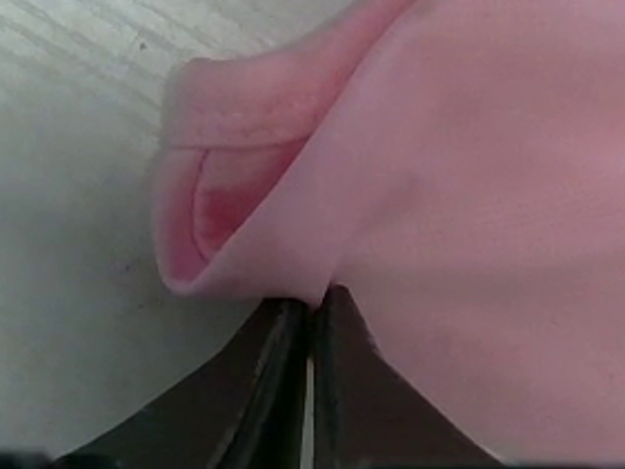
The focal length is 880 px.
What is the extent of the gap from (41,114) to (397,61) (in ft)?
0.195

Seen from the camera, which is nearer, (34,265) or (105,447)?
(105,447)

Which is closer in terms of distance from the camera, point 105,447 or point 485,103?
point 105,447

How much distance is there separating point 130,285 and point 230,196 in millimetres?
22

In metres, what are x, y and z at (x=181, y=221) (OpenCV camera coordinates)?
(-0.022, -0.002, 0.146)

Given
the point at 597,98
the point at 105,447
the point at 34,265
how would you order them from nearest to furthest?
the point at 105,447
the point at 34,265
the point at 597,98

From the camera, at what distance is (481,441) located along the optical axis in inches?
6.56

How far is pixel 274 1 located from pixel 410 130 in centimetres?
3.2

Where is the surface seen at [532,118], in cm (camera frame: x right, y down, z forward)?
(4.1, -2.1, 16.0)

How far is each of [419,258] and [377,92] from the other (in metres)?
0.031

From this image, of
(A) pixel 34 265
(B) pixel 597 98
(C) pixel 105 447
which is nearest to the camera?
(C) pixel 105 447

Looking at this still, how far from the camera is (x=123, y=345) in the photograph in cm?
14.5

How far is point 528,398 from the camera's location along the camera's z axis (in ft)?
0.555

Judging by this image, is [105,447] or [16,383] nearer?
[105,447]

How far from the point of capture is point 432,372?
163 millimetres

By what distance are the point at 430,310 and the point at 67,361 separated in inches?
2.51

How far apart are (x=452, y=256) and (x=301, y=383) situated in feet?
0.218

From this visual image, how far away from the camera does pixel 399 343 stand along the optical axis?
16.0 cm

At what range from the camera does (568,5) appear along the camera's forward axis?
0.513ft

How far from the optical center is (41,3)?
0.445 ft

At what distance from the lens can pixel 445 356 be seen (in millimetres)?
163

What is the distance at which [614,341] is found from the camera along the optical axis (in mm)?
173

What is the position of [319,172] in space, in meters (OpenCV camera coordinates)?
(0.001, -0.011, 0.148)
